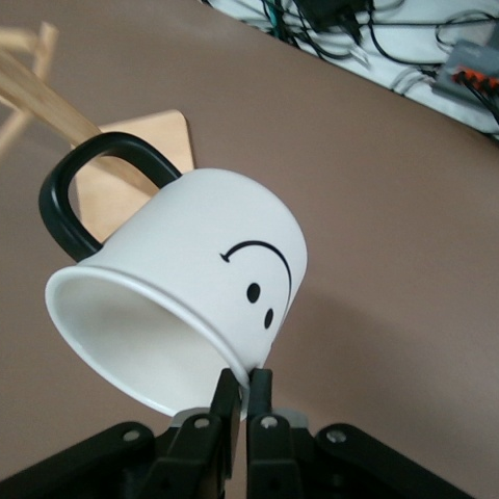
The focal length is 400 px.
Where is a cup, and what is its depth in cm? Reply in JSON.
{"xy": [185, 295], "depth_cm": 13.7}
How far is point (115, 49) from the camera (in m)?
0.57
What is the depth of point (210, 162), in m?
0.54
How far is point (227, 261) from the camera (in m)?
0.16
